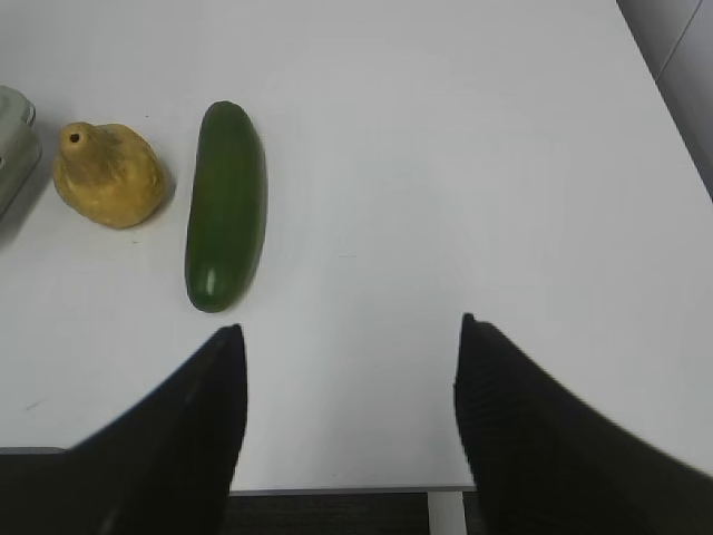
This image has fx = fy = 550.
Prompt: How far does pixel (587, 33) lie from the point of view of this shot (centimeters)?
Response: Roughly 53.9 cm.

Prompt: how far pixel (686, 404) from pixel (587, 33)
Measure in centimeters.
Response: Roughly 36.6 cm.

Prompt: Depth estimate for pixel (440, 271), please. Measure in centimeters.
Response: Roughly 38.7 cm.

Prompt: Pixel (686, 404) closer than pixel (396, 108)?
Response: Yes.

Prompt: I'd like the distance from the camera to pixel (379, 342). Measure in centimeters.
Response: Roughly 35.7 cm.

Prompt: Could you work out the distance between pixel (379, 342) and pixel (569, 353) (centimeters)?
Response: Roughly 12.3 cm.

